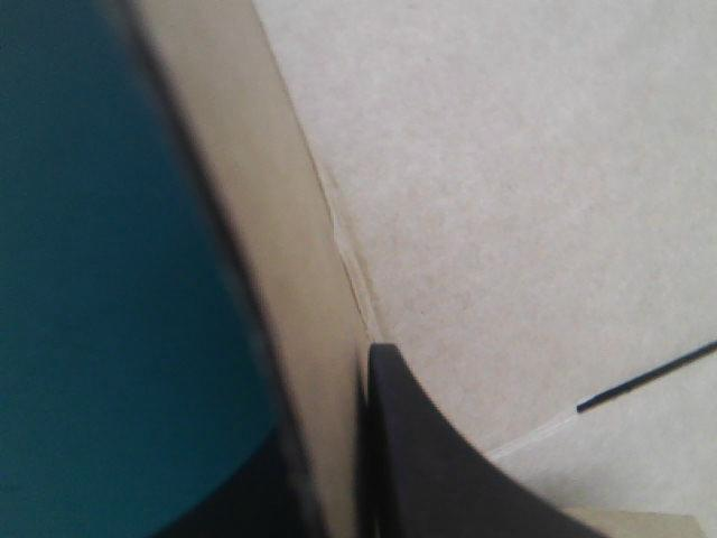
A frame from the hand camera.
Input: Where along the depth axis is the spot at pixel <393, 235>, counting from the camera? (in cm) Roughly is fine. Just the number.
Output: 19
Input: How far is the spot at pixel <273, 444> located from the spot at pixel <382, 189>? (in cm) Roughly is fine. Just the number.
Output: 12
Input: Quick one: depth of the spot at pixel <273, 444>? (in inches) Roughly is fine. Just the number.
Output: 3
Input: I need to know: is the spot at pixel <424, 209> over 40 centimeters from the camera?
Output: no
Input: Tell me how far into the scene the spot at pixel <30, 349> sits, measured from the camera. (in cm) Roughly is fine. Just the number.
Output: 20
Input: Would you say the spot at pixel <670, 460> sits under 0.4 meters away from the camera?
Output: yes
